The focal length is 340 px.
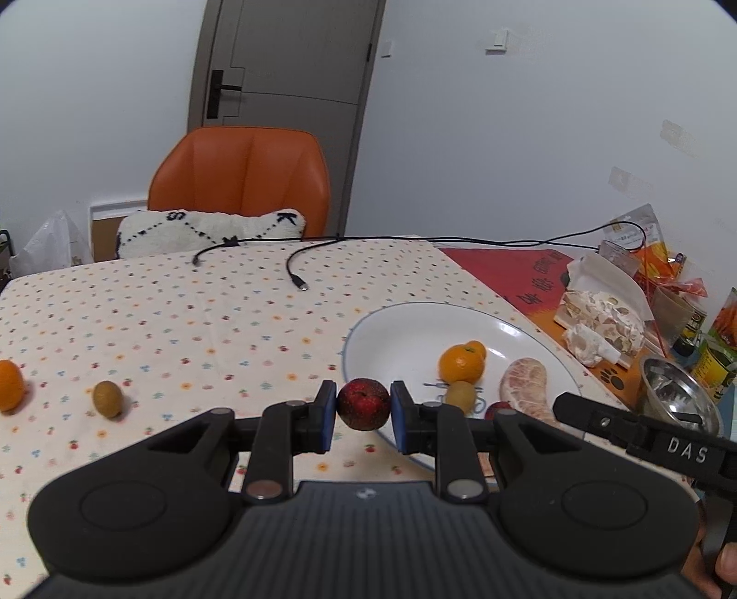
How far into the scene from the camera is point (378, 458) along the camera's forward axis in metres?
0.219

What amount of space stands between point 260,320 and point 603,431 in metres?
0.303

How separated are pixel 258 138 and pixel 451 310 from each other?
742mm

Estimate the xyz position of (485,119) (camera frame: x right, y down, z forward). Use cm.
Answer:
(39.9, -63.3, 97.3)

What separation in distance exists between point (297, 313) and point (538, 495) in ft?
1.048

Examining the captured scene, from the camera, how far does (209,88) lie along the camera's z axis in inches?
46.24

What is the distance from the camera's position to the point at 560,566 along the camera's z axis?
3.5 centimetres

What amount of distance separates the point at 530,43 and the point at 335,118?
3.483ft

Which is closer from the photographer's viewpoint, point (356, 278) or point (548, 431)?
point (548, 431)

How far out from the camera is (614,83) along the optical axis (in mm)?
560

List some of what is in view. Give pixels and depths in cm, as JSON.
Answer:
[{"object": "counter", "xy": [184, 323], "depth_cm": 30.3}, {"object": "dark red fruit", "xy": [364, 404], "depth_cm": 13.7}]

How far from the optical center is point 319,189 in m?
0.768

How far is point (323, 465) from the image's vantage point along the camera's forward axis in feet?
0.677

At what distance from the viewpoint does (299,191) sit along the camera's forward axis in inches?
31.07

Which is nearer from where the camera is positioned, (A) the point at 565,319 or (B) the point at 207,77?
(A) the point at 565,319

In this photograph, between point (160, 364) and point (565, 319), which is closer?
point (160, 364)

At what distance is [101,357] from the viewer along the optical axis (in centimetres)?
23.6

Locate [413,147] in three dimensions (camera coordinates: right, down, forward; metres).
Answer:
(0.198, -0.670, 1.313)
